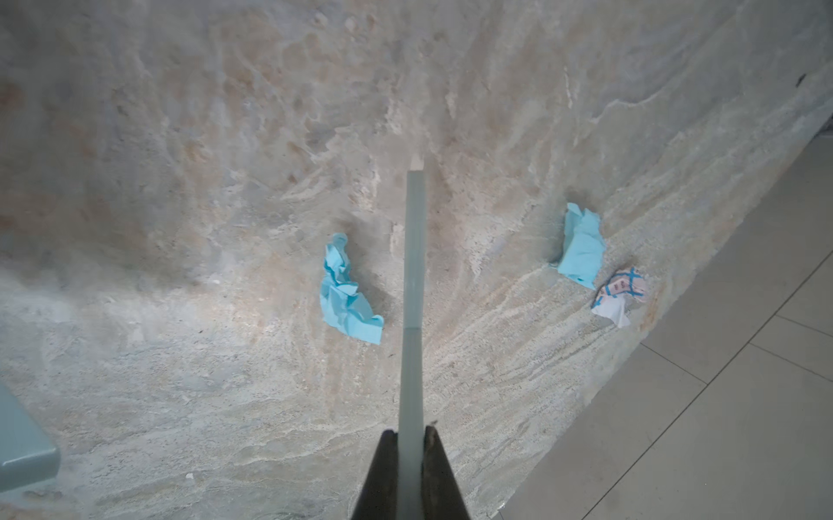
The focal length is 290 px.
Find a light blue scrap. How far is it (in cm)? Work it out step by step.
Position in the image: (579, 264)
Edge pixels: (564, 242), (605, 249)
Size in the image = √((605 − 564)² + (249 − 242)²) = 42 px
Physical size ≈ 3.3 cm
Depth = focal length × physical size / size in the image = 290 × 3.3 / 42 = 22.8 cm
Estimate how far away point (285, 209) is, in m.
0.196
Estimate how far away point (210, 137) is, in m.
0.171
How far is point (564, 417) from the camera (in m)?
0.368
